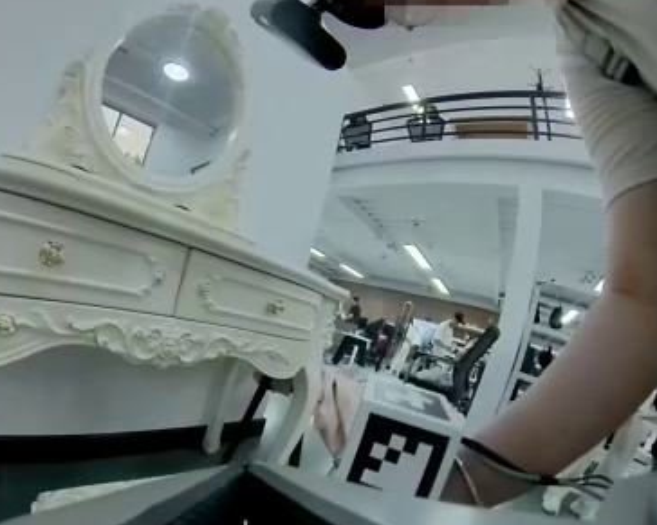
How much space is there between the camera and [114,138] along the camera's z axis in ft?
1.895

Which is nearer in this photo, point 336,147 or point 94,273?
point 94,273

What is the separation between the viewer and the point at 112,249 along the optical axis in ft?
0.966

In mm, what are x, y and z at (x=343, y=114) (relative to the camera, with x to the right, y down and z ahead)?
(110, -767, 1438)

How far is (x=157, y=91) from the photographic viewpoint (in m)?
0.680

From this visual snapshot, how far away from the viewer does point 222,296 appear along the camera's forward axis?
45.5 cm

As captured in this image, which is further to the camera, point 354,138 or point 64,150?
point 354,138

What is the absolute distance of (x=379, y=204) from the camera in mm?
3718

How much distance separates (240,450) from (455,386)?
4.835ft

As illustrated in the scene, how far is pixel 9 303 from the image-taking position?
0.172 metres

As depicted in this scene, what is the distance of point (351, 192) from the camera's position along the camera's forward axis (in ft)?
11.425

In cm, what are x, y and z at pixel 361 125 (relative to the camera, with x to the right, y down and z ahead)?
(48.0, -173.1, 355.2)

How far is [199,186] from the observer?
0.774 metres

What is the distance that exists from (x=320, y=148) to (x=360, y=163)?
6.898 feet

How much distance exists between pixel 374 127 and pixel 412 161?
0.941m

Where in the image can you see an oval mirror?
[174,83]

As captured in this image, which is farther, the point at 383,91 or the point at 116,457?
the point at 383,91

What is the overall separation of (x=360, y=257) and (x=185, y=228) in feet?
16.631
